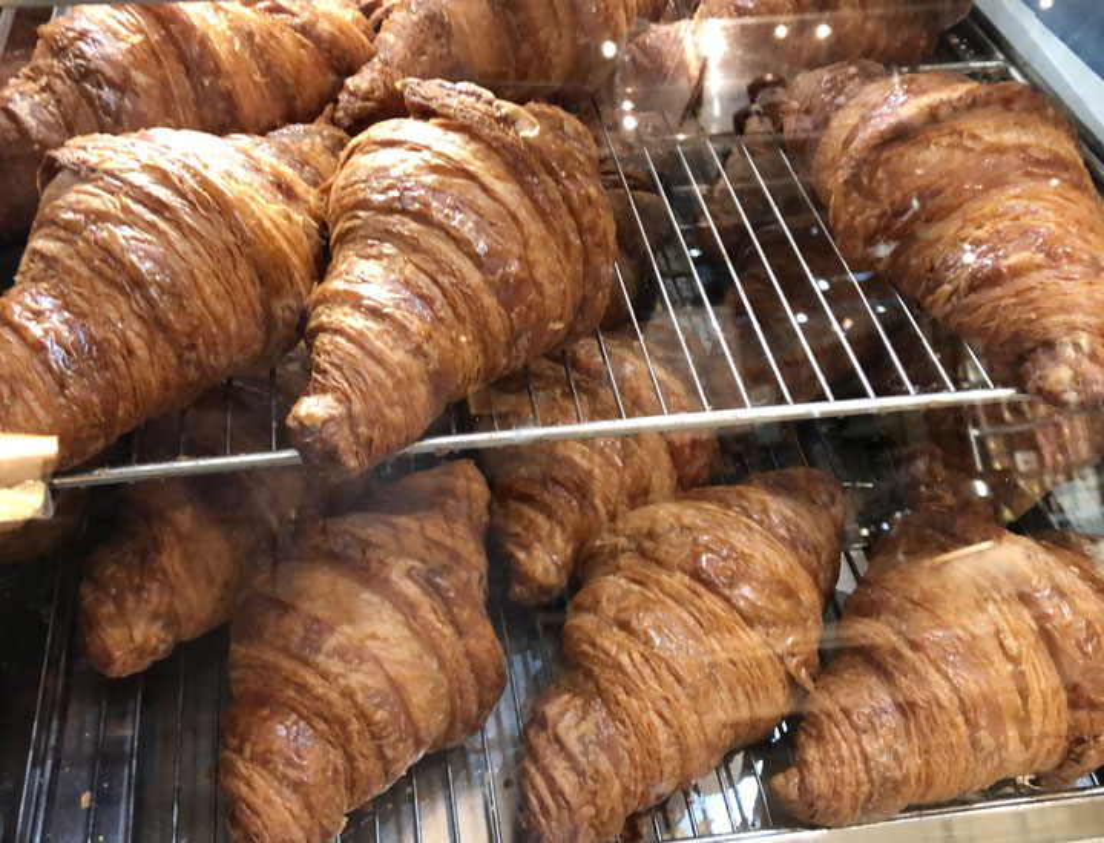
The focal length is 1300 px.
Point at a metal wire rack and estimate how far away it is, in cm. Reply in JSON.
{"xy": [706, 302], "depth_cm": 49.8}
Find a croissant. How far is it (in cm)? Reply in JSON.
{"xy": [448, 267], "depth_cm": 40.9}
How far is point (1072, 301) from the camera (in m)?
0.42
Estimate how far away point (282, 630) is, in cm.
42.3
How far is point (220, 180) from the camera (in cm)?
40.3
